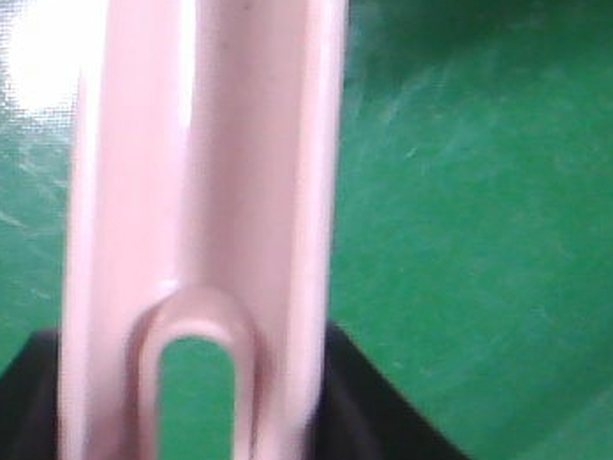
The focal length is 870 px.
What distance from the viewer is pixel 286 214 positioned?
10.9 centimetres

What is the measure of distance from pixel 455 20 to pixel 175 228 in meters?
0.102

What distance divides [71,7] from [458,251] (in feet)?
0.365

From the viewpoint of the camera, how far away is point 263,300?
0.369ft

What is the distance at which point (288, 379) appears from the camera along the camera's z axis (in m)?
0.104

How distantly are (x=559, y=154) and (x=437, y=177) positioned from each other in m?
0.027

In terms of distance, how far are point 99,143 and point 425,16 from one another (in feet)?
0.361

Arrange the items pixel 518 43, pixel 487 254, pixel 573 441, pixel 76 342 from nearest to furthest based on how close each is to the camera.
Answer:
pixel 76 342 < pixel 518 43 < pixel 487 254 < pixel 573 441

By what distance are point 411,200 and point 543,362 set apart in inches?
2.24

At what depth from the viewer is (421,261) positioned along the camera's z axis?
0.225m

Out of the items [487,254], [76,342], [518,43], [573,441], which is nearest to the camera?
[76,342]

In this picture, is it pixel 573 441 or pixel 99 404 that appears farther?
pixel 573 441

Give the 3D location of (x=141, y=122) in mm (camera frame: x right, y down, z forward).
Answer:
(-22, -14, 113)

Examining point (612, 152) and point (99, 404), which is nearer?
point (99, 404)

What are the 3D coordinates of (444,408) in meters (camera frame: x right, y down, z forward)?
(0.036, 0.047, 0.247)

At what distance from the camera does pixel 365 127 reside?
0.208m

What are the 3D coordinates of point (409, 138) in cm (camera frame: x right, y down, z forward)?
(2.4, -2.2, 21.0)

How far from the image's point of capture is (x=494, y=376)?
24.0cm

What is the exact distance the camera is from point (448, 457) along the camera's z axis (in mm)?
86

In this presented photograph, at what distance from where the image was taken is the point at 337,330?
115mm

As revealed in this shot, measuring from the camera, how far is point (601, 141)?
20.7 centimetres

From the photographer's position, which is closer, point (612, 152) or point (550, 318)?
point (612, 152)

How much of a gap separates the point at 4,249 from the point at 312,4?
0.154m
